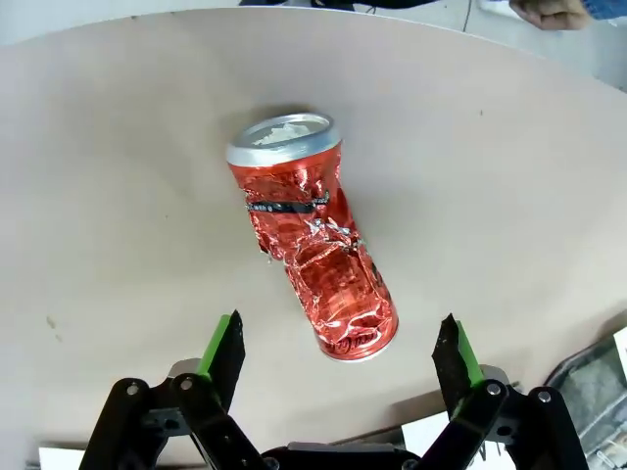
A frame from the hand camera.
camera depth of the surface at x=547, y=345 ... 342 mm.
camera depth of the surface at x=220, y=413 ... 85 mm.
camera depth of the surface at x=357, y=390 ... 280 mm.
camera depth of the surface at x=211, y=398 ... 91 mm.
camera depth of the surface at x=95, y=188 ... 159 mm.
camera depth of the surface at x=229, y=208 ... 183 mm.
